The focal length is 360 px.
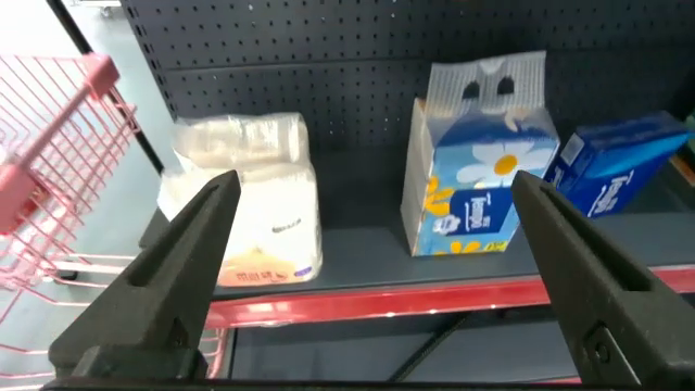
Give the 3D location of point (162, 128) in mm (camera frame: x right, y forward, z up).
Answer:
(-787, 1532, 287)

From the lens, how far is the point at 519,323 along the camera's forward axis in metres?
0.76

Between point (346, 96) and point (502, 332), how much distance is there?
0.58 meters

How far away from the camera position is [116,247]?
1098 millimetres

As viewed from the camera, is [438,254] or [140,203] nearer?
[438,254]

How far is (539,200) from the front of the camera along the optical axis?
0.11 m

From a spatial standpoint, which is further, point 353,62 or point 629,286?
point 353,62

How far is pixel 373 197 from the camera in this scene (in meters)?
0.53

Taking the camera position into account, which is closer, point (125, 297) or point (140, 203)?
point (125, 297)

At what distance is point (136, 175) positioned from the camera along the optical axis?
1.27 metres

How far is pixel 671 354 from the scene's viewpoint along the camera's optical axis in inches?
2.53

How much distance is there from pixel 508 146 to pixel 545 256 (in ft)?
0.87

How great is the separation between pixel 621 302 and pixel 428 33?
18.76 inches

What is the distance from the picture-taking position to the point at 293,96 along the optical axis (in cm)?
54.1

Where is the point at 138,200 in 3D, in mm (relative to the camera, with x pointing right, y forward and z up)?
(-699, 1203, -17)

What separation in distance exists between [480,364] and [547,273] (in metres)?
0.71

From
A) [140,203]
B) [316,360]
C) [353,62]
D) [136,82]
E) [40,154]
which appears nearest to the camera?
[40,154]

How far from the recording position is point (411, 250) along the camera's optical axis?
0.47 m

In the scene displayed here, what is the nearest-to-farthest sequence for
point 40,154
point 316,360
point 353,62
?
point 40,154
point 353,62
point 316,360

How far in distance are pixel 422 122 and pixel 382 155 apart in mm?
221

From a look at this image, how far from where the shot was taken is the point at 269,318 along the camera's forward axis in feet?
1.46

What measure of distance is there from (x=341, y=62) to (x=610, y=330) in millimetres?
487

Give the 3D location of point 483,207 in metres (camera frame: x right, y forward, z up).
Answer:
(0.155, 0.400, -0.014)
